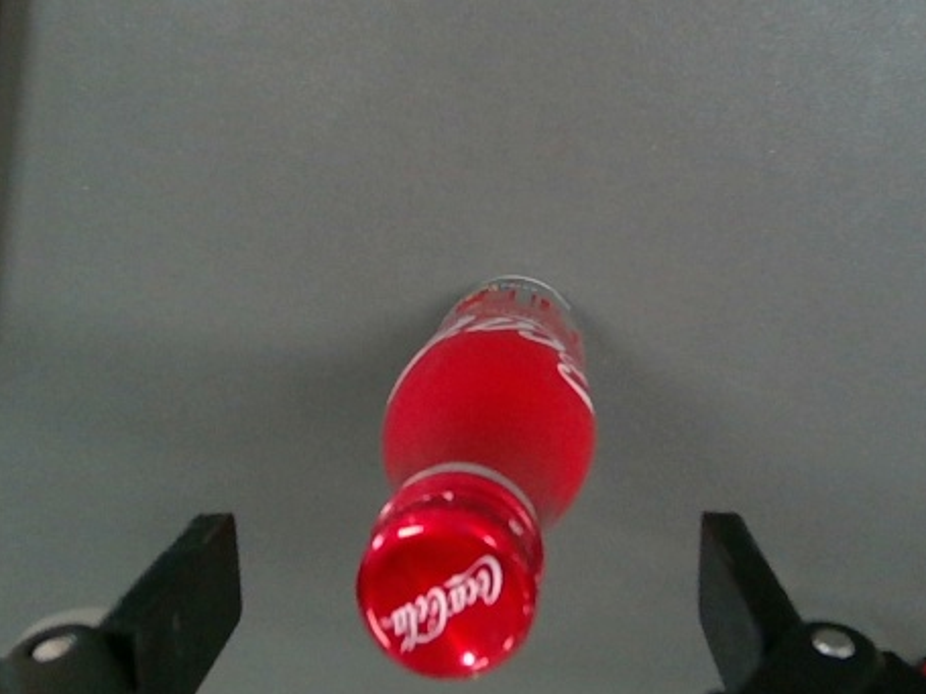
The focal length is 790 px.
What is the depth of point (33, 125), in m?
0.297
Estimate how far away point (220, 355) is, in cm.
30.3
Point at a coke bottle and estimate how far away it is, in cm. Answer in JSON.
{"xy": [489, 426], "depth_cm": 16.0}
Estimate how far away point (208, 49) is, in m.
0.292
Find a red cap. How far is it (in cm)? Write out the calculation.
Location: (448, 579)
Edges: (420, 673), (485, 476)
Apparent span = sqrt((485 - 420)^2 + (673 - 476)^2) = 207 px
Real span ≈ 3.0 cm
Distance = focal length * real span / apparent span = 790 * 3.0 / 207 = 11.4 cm
